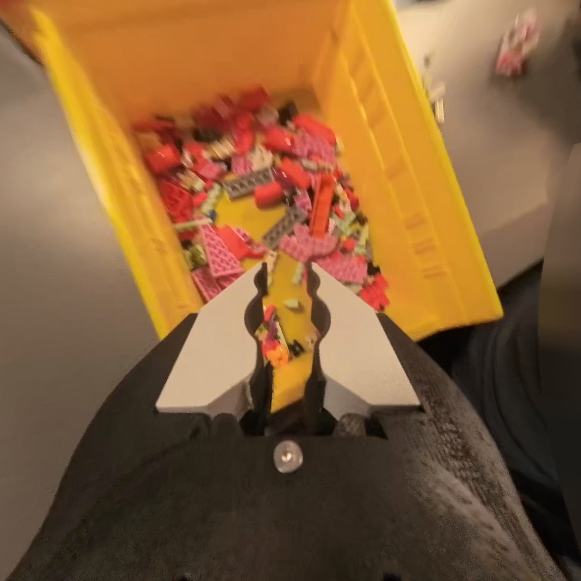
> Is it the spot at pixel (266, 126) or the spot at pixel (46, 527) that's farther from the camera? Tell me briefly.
The spot at pixel (266, 126) is the farther one.
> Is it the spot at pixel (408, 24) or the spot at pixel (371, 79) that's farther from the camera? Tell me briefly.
The spot at pixel (408, 24) is the farther one.
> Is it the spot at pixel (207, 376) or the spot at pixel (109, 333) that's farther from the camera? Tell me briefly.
The spot at pixel (109, 333) is the farther one.
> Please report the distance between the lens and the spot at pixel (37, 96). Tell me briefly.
The depth is 212 millimeters.
